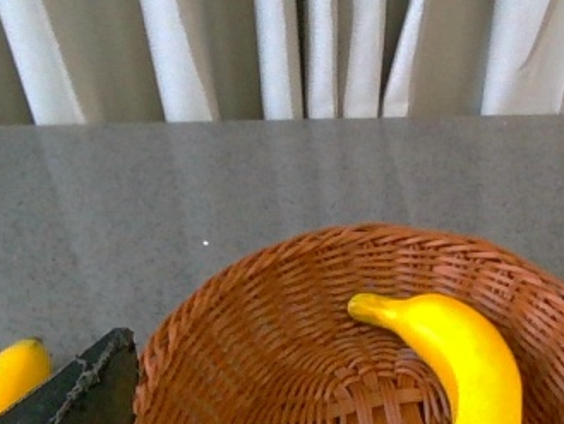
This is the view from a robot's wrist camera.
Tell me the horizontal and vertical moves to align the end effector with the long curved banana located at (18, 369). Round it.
left: 0.19 m; down: 0.19 m
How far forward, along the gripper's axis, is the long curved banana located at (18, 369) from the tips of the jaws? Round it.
roughly 0.19 m
